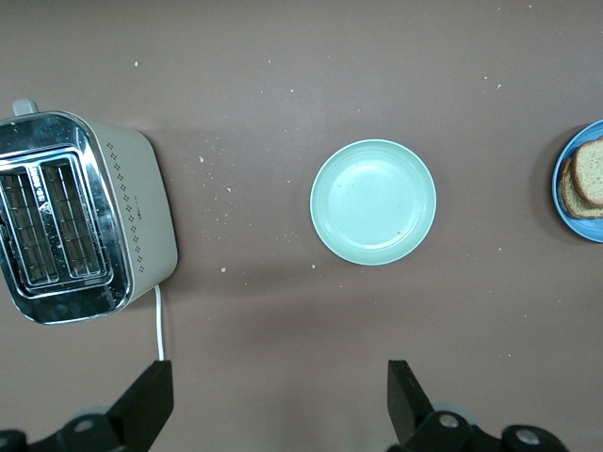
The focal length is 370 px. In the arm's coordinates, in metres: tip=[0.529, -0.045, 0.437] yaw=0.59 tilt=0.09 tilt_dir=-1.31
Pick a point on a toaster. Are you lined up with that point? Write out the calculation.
Toaster: pixel (89, 240)
Spot straight below the gripper: (306, 222)
Error right in the image ≈ -0.261 m
Error up in the image ≈ 0.005 m, ignoring height (the point only appears below the landing spot because of the viewpoint)
Image right, in the arm's axes = (cos(yaw), sin(yaw)) = (cos(0.59), sin(0.59)) = (0.831, 0.556)
Image up, in the arm's axes = (-sin(yaw), cos(yaw)) = (-0.556, 0.831)
Move = error right × image right + error up × image up = -0.261 × (0.831, 0.556) + 0.005 × (-0.556, 0.831) = (-0.220, -0.141) m
Target = tip + move = (0.529, -0.045) + (-0.220, -0.141) = (0.309, -0.186) m
Distance to move = √((-0.220)² + (-0.141)²) = 0.261 m
Lined up (within 0.02 m)? 0.261 ≥ 0.02, so no
